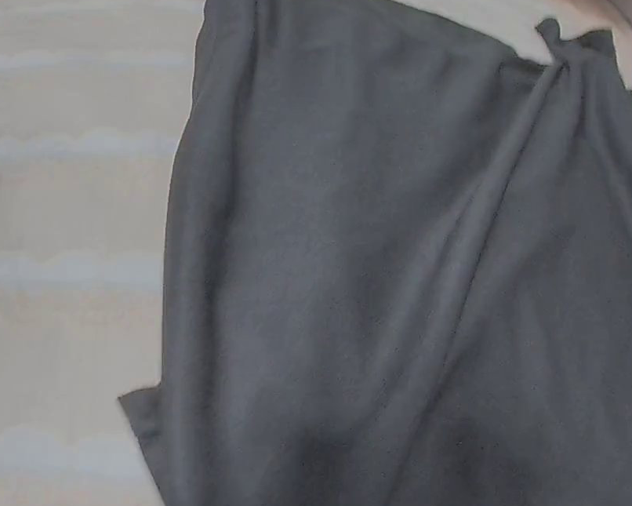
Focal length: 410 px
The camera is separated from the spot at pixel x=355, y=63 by 284 mm.
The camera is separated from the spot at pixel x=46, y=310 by 136 mm.
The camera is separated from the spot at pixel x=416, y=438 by 161 mm.
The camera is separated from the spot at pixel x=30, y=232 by 152 mm.
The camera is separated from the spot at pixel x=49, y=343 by 129 mm.
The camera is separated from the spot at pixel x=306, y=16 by 296 mm.
